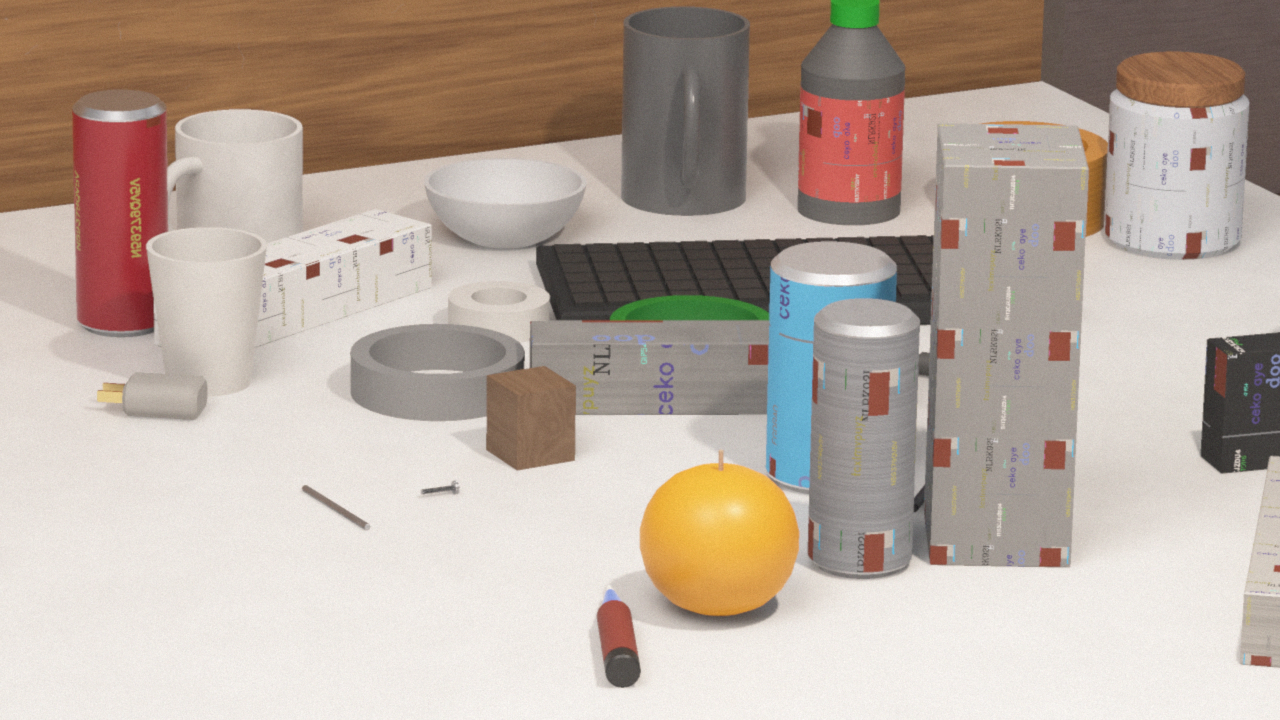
- sensor-to-bowl located at (505, 199) distance: 3.14 m.
- depth gap the spot at pixel (470, 135) vs the block located at (530, 418): 0.58 m.
- the cup located at (208, 303) z distance from camera: 2.80 m.
- 3D dist the cup located at (208, 303) to the box located at (1005, 344): 0.48 m.
- est. distance the bowl located at (505, 199) to the block located at (530, 418): 0.44 m.
- the box located at (1005, 344) observed depth: 2.56 m.
